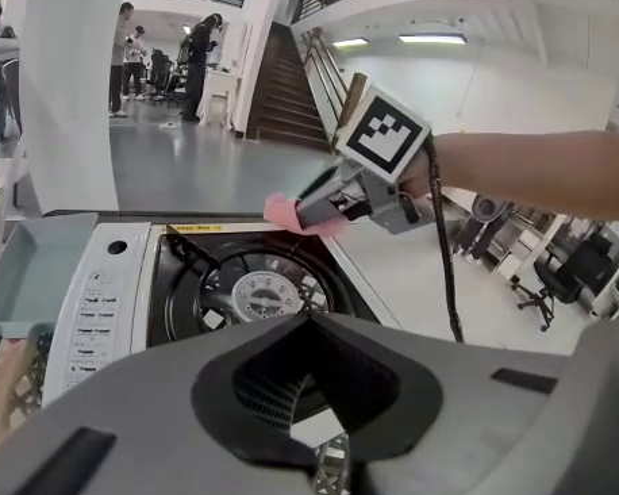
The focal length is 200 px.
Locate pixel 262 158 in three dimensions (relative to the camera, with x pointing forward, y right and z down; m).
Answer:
(2.018, -0.508, -0.949)

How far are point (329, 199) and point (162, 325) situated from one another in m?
0.200

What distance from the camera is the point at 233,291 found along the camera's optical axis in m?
0.194

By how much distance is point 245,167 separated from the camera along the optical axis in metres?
1.749

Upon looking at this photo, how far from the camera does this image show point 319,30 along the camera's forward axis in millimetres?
2815

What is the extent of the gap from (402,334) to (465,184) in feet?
0.657

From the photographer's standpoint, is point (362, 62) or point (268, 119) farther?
point (362, 62)

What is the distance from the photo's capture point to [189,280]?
0.612 ft

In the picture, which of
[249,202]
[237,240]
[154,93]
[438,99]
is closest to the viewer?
[237,240]

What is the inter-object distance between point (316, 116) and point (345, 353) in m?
3.685

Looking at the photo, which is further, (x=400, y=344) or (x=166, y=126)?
(x=166, y=126)

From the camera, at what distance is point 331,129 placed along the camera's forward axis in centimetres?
297.1

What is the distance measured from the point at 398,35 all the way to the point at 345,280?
4.526 metres

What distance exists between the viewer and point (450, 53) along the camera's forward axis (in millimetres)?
1846

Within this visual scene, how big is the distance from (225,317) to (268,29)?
9.043ft

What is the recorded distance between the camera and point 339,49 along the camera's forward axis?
330.4cm

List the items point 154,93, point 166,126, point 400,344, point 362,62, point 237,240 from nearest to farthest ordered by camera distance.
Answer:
point 400,344 → point 237,240 → point 166,126 → point 154,93 → point 362,62

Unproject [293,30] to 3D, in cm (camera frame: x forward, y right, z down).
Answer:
(324.7, -35.4, -523.5)

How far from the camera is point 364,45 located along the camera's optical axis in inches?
112.06

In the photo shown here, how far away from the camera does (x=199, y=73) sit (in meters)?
1.924

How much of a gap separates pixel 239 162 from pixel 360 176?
1907mm

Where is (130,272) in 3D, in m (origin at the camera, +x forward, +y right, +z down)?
(0.163, -0.174, 0.032)

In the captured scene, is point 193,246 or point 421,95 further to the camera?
point 421,95
